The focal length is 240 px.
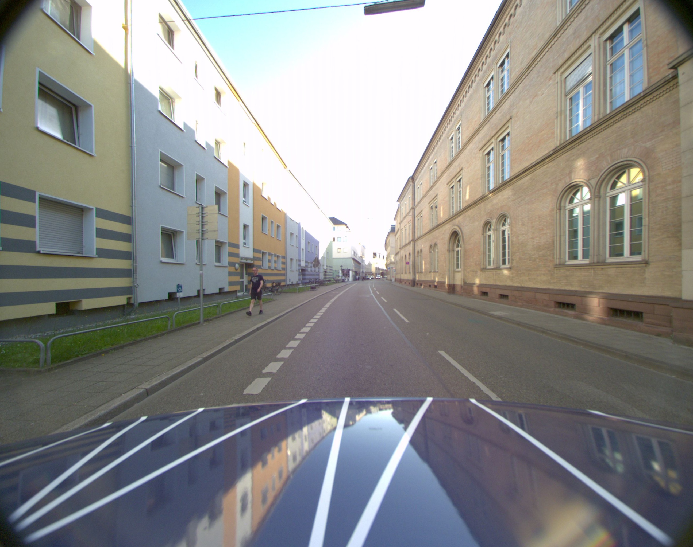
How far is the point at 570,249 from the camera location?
850 cm

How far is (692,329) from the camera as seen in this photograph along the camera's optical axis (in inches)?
190

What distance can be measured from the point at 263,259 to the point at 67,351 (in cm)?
1506

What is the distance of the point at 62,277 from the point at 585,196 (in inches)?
591

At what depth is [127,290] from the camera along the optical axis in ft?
25.2

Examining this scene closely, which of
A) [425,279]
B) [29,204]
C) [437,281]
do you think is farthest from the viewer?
[425,279]

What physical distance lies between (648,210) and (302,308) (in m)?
11.9

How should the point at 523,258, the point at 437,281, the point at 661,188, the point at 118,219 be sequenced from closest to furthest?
the point at 661,188, the point at 118,219, the point at 523,258, the point at 437,281

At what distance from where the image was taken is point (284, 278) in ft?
77.7

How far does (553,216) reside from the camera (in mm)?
8883

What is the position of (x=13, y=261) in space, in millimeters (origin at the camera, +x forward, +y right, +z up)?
(5061, -6951, 313)

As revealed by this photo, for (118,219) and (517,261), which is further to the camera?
(517,261)

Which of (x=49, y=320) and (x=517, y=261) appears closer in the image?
(x=49, y=320)

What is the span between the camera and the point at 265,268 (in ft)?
63.7

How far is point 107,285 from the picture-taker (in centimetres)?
705

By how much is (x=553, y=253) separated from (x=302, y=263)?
80.3ft

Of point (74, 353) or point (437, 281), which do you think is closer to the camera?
point (74, 353)

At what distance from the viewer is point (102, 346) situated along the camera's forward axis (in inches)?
200

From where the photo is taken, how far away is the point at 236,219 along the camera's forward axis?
14397 mm

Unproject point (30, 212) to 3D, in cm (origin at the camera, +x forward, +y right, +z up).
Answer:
(530, -692, 138)

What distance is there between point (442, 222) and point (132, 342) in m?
20.8

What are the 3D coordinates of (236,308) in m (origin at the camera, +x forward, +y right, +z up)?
(10.31, -4.73, -1.35)

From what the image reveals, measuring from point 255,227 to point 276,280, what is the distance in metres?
5.77
